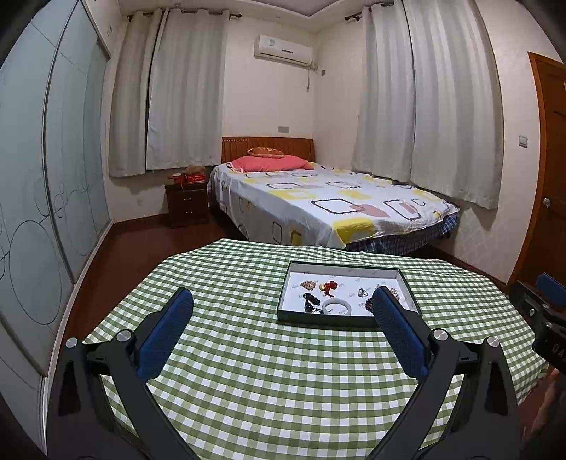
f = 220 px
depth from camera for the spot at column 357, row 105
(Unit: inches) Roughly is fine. 88 in
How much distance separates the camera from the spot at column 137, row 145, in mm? 1871 mm
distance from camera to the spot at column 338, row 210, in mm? 991 mm
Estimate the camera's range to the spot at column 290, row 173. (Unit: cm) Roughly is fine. 210 cm
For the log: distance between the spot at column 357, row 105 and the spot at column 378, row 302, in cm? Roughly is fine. 274 cm
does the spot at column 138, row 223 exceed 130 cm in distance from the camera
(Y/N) Y
